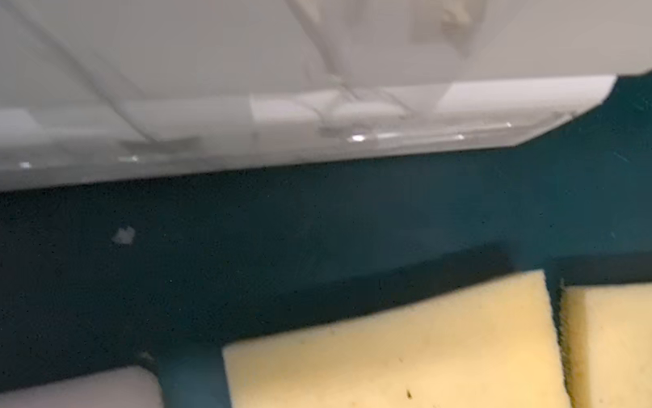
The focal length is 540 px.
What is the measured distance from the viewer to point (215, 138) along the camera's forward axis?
14.3 cm

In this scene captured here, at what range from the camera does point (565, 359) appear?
19.6 centimetres

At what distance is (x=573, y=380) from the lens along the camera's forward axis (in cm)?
19.0

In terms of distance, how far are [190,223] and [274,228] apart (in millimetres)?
28

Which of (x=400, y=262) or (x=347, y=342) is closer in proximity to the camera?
(x=347, y=342)

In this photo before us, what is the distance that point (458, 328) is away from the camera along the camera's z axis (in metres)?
0.180

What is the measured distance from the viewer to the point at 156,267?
7.66 inches

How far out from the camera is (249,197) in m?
0.199

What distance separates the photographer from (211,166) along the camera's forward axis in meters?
0.188

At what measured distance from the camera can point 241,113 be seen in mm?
124

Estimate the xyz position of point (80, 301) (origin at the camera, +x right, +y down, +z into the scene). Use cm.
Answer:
(-7.7, 3.1, 19.2)

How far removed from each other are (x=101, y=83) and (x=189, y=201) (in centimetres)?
10.0

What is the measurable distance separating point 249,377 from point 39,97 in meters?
0.101

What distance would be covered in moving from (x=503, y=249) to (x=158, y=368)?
5.11 inches

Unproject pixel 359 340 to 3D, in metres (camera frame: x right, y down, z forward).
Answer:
(0.012, 0.043, 0.177)

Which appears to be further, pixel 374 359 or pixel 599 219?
pixel 599 219

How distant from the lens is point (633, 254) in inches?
8.23

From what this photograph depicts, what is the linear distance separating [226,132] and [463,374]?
0.108 meters

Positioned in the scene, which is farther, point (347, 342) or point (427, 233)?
point (427, 233)

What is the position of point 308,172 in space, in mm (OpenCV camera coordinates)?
(-5, -10, 201)
